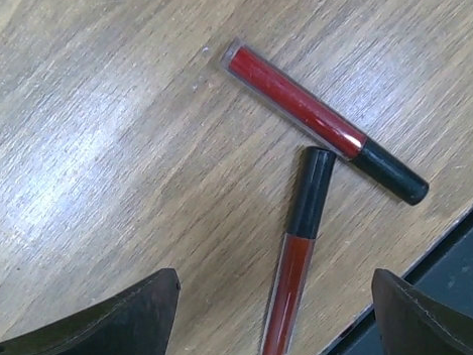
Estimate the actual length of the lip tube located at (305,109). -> around 102 mm
